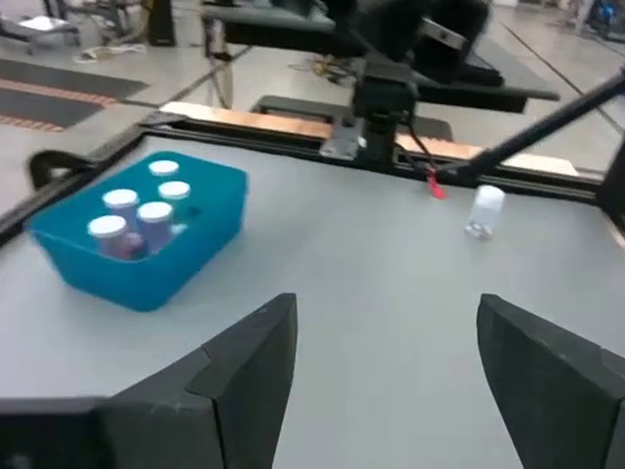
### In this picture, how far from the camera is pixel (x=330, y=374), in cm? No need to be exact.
36 centimeters

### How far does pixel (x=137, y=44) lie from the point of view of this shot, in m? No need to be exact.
4.11 meters

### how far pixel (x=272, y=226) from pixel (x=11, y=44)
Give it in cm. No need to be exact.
445 centimeters

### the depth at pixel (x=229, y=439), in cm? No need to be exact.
6 centimeters

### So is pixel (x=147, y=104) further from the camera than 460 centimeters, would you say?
No

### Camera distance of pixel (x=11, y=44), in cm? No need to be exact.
383 centimeters

